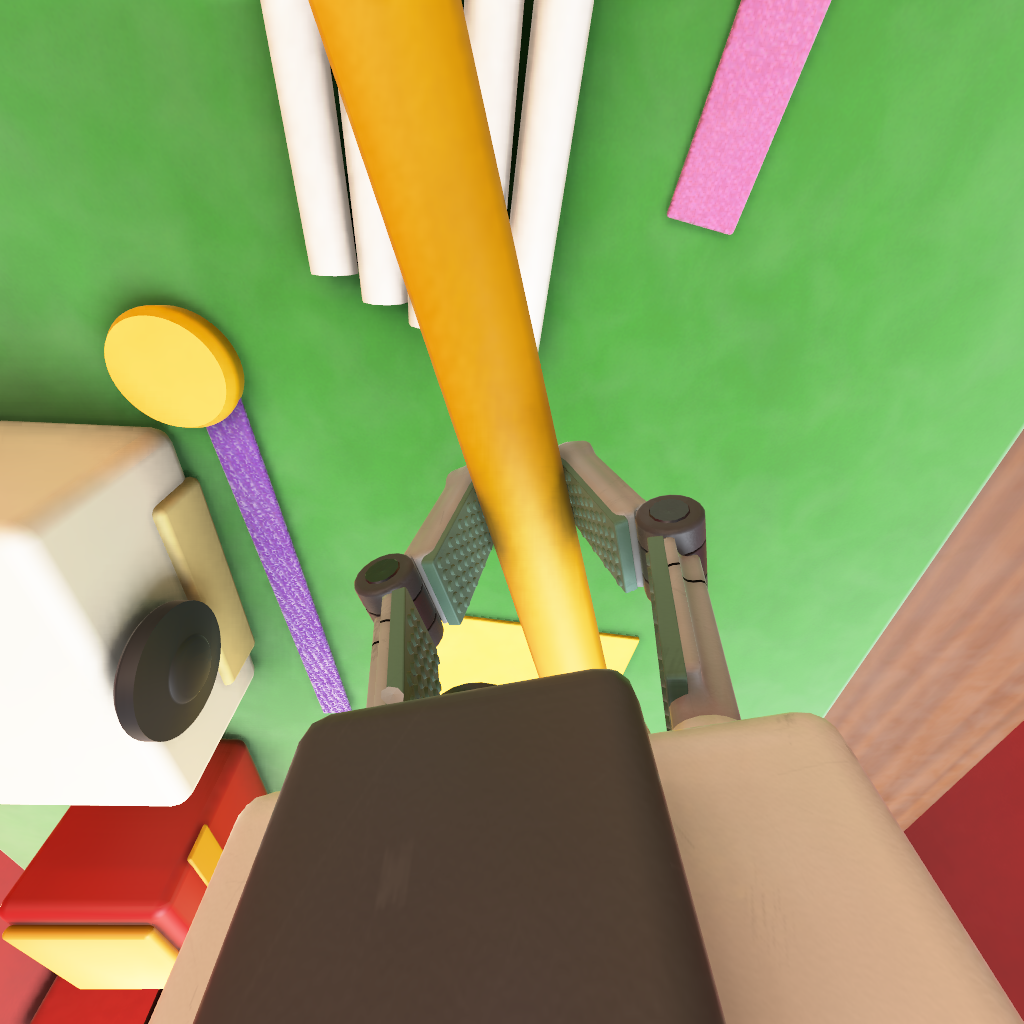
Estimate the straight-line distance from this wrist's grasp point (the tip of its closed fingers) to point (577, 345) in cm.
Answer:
18.0

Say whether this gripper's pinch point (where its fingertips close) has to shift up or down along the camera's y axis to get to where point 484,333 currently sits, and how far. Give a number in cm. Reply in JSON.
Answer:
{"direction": "up", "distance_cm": 3.7}

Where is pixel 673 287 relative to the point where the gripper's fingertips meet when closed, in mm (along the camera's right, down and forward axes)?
(91, -130, 127)

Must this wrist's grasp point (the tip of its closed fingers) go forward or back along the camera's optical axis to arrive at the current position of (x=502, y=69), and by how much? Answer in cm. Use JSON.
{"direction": "forward", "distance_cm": 5.5}

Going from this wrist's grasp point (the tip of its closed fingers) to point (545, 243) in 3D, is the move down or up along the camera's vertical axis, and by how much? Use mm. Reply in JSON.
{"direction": "up", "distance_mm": 137}

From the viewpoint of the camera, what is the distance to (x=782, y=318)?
0.295 meters

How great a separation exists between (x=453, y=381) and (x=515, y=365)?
1.6 cm

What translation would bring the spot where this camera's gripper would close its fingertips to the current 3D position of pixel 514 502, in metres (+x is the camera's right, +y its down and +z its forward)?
(-0.004, 0.001, -0.022)

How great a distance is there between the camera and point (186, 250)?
0.271 m

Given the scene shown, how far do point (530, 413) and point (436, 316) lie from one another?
0.108ft

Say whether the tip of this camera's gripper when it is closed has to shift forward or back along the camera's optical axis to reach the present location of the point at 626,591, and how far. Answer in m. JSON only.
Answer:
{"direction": "back", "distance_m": 0.030}

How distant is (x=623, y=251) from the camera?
0.274 m

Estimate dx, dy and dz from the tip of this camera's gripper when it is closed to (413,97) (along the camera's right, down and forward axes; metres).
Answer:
(-0.023, -0.072, -0.070)

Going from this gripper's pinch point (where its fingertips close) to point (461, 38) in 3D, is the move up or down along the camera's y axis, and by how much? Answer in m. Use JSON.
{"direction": "up", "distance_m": 0.085}

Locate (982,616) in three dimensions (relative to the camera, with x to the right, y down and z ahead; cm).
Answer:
(46.6, 10.3, 47.4)

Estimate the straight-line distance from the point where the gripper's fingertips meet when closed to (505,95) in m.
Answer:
0.196

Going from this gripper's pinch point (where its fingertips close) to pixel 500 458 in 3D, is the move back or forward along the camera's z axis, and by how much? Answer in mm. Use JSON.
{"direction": "back", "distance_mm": 30}

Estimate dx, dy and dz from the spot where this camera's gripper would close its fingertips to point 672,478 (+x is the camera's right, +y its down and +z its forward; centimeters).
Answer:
(11.5, -2.1, 19.9)

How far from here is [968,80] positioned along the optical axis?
0.235 m

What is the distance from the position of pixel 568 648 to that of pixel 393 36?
6.39 inches
